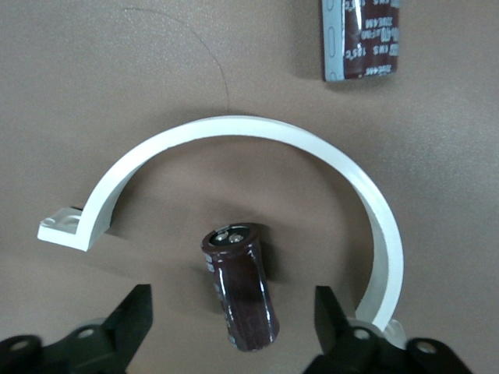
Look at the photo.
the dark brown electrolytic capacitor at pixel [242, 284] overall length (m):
0.066
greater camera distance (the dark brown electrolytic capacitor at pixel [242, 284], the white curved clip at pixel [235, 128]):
dark brown electrolytic capacitor
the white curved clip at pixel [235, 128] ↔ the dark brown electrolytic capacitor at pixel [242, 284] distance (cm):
7.5
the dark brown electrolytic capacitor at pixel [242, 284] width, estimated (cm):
2.4
